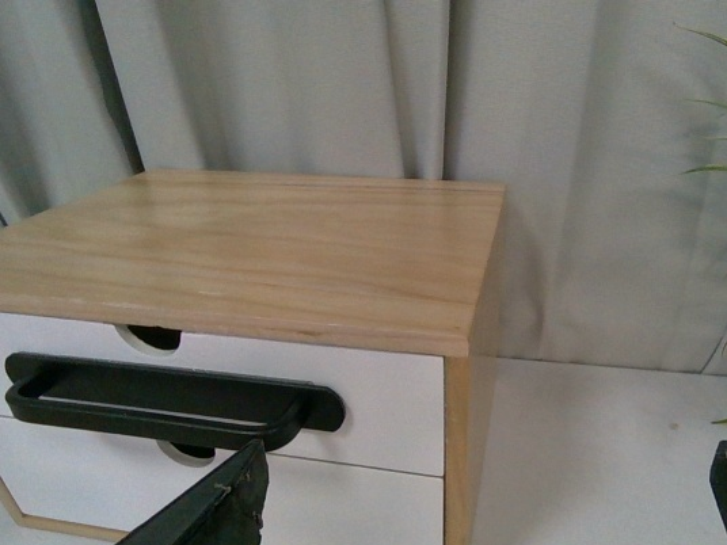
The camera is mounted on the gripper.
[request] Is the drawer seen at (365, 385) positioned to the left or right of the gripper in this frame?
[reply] From what I can see, left.
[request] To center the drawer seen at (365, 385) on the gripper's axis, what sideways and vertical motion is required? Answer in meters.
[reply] Move the gripper 0.044 meters left and 0.092 meters down.
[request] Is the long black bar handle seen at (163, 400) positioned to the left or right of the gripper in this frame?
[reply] From what I can see, left.
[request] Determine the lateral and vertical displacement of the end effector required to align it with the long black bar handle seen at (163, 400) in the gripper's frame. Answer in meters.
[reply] It's 0.156 meters left and 0.109 meters down.
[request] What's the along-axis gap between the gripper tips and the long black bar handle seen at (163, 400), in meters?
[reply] 0.158 meters more.
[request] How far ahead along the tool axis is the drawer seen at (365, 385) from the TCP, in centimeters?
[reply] 14.9 centimeters forward.
